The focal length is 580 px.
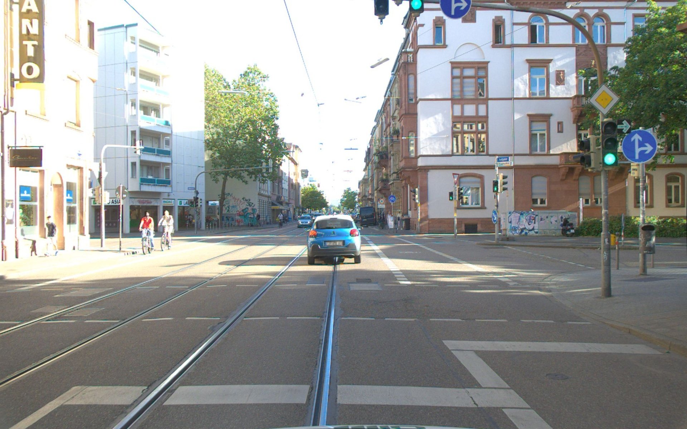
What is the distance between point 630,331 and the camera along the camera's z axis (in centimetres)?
813

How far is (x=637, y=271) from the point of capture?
15.3m

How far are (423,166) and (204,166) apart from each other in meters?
30.1

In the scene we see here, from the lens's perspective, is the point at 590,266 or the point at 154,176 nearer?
the point at 590,266

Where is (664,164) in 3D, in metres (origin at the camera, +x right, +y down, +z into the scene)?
(23.83, -3.34, 43.61)

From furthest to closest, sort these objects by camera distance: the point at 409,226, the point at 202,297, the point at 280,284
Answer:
the point at 409,226 > the point at 280,284 > the point at 202,297

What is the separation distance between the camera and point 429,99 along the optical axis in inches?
1714

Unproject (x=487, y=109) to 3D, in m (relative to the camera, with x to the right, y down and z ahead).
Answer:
(10.49, -7.32, 43.73)

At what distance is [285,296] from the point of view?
11.1 metres

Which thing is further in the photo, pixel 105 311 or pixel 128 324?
pixel 105 311

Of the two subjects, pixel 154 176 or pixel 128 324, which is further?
pixel 154 176

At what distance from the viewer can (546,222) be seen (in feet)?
129

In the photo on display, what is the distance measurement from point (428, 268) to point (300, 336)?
9274mm

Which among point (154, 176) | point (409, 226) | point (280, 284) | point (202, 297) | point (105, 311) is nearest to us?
point (105, 311)

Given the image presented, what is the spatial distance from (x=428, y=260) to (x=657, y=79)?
21467 millimetres

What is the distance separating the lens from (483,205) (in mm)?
43663

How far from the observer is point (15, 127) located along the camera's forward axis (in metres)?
20.2

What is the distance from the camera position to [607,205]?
43.5 m

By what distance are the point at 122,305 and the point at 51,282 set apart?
543cm

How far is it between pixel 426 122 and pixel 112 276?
3181cm

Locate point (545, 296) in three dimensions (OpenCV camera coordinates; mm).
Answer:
(3824, 1585, 11262)

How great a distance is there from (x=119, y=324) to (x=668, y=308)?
8.41m

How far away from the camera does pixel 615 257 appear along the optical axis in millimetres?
20750
